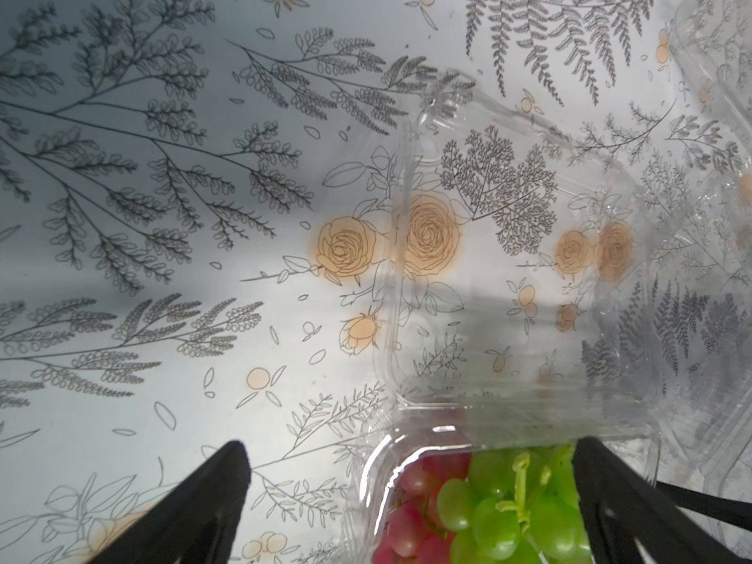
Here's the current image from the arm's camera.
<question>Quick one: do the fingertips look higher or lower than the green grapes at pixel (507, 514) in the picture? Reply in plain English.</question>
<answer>The fingertips are higher in the picture.</answer>
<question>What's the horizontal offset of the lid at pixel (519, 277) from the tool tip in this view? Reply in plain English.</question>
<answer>6.7 cm to the right or so.</answer>
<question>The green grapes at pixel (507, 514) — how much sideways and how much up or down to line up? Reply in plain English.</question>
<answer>Approximately 4.0 cm to the right and 5.4 cm down.</answer>
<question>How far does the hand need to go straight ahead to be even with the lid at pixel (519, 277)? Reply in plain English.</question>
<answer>Around 11.3 cm to go.</answer>
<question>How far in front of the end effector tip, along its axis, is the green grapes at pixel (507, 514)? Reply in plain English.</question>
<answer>Still 1.4 cm.</answer>
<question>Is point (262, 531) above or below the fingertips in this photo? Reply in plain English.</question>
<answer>Point (262, 531) appears below the fingertips in the photo.</answer>
